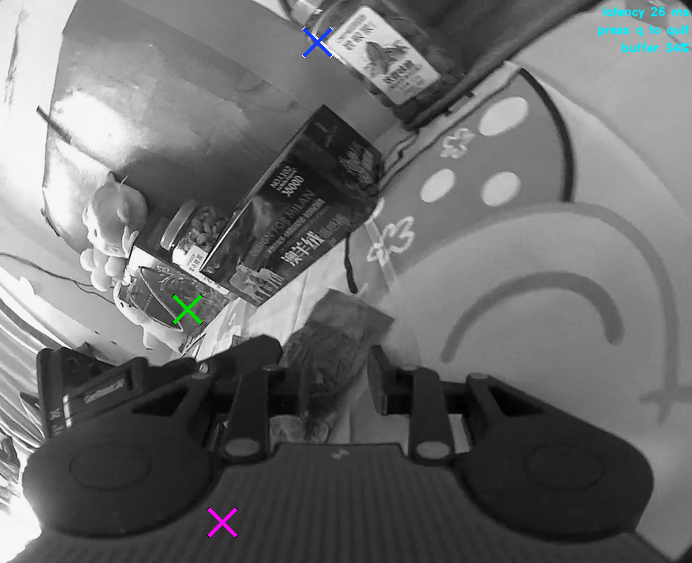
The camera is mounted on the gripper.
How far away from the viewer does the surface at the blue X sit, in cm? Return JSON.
{"value_cm": 24.3}
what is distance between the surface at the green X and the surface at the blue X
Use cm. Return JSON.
{"value_cm": 47.7}
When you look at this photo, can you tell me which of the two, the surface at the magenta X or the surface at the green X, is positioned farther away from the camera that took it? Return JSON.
{"value": "surface at the green X"}
